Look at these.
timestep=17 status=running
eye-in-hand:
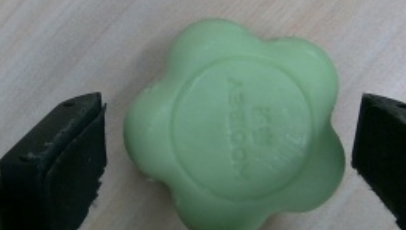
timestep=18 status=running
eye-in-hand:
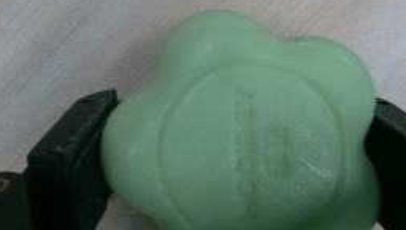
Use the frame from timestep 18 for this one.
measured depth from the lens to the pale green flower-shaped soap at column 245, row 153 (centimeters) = 6.8
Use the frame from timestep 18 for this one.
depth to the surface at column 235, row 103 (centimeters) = 6.7
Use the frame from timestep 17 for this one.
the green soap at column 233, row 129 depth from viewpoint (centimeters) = 9.2
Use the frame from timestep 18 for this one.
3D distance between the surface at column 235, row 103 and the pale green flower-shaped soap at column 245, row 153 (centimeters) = 1.0
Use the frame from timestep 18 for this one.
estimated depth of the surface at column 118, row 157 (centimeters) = 6.9
